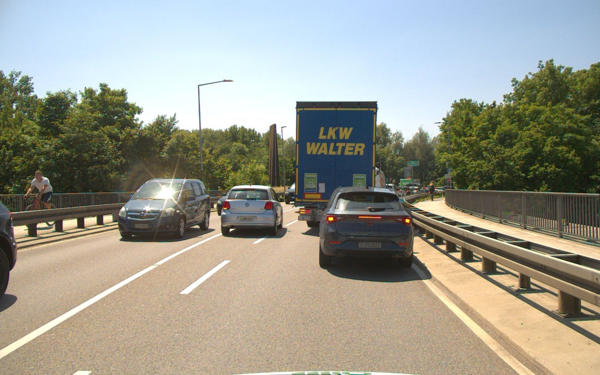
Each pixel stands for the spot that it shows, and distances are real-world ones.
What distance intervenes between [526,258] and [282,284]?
344 cm

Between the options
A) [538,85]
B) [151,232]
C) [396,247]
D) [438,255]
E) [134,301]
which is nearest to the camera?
[134,301]

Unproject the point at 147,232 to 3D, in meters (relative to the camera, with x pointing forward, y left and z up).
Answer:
(13.70, 4.27, -1.26)

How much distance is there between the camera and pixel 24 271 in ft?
22.2

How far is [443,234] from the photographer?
10.1 m

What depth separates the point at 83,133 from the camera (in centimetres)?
3374

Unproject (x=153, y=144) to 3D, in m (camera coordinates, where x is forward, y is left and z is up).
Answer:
(35.24, 10.60, 2.69)

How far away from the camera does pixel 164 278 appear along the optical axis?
8.03 metres

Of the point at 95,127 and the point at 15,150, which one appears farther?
the point at 15,150

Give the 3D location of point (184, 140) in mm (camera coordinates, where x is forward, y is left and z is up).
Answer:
(36910, 8815, 3080)

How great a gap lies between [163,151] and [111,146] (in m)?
3.58

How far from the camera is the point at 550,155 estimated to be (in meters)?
46.6

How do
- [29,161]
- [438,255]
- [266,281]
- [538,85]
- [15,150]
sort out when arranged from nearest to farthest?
[266,281] → [438,255] → [29,161] → [15,150] → [538,85]

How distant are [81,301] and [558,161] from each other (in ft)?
159

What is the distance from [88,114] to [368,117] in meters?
24.4

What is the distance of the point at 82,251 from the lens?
436 inches

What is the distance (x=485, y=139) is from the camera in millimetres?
51902

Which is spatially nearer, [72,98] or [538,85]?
[72,98]

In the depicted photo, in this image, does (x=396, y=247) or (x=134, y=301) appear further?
(x=396, y=247)

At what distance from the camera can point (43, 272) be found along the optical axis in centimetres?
848

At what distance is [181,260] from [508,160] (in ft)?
147

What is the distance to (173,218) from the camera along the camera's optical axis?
1384 cm

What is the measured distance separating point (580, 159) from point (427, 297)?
2081 inches
